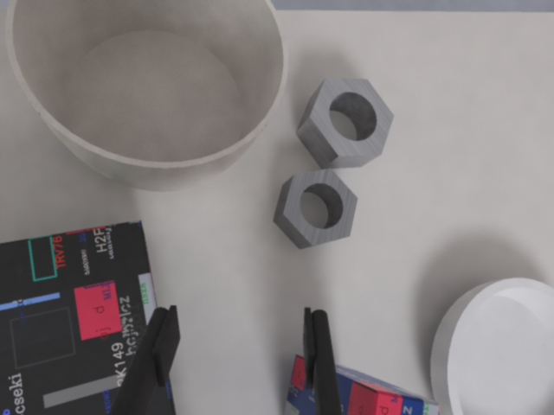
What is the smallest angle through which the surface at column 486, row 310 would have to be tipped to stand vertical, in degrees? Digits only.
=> 90
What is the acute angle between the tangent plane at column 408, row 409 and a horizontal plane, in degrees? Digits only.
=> 0
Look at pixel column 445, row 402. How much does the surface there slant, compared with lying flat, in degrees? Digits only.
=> 86
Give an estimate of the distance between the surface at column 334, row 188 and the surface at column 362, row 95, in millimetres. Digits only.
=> 49
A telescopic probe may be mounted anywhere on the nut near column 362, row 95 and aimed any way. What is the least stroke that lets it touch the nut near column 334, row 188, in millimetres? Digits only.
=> 5
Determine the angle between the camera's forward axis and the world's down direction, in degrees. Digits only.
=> 20
